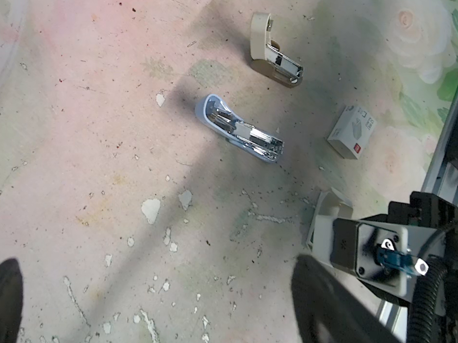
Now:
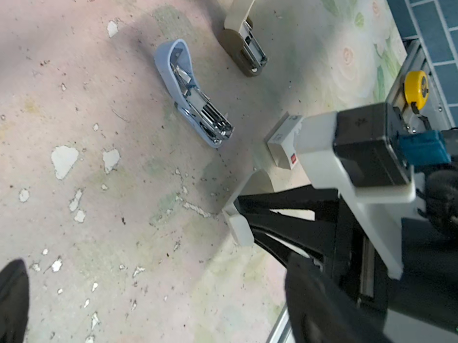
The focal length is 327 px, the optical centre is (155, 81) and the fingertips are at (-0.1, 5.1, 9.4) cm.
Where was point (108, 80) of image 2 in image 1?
[167, 139]
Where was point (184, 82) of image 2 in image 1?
[224, 123]
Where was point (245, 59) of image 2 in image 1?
[282, 75]
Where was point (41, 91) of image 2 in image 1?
[122, 166]
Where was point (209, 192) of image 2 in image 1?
[278, 201]
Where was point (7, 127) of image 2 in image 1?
[107, 198]
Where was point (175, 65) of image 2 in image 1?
[212, 115]
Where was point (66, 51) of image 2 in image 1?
[131, 130]
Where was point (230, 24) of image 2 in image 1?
[256, 55]
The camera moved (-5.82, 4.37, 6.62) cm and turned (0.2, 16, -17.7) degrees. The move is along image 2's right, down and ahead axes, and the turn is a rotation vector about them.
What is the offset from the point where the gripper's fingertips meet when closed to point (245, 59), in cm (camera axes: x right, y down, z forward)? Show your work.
In image 1: (282, 75)
Lens distortion: small
Corrected for the turn = (282, 75) rotated by (-0.2, -16, 17.7) degrees = (182, 99)
Shift in x = 182 - 245 = -63 px
Pixels from centre = 182 - 155 = 27 px
Depth = (focal length * move right - pixels from centre * move ahead) / shift = (327 * (-5.82) - 27 * 6.62) / (-63) = (-1903.14 - 178.74) / (-63) = -2081.88 / (-63) = 33.0 cm
Right of the camera = (x - centre x) * depth / focal length = (245 - 155) * 33.0 / 327 = 9.1 cm
Down from the camera = (y - centre y) * depth / focal length = (59 - 81) * 33.0 / 327 = -2.2 cm
Offset = (right, down, depth) - fingertips = (9.1, -2.2, 33.0) - (-0.1, 5.1, 9.4) = (9.2, -7.3, 23.6) cm
Is that point where the fingertips would close? no
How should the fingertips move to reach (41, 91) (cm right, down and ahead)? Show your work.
In image 1: (122, 166)
Lens distortion: small, but non-square pixels can throw off triangulation
Depth by eye ~ 22.2 cm
Right of the camera = (x - centre x) * depth / focal length = (41 - 155) * 22.2 / 327 = -7.7 cm
Down from the camera = (y - centre y) * depth / focal length = (91 - 81) * 22.2 / 327 = 0.7 cm
Offset = (right, down, depth) - fingertips = (-7.7, 0.7, 22.2) - (-0.1, 5.1, 9.4) = (-7.6, -4.4, 12.8) cm
Is that point where the fingertips would close? no
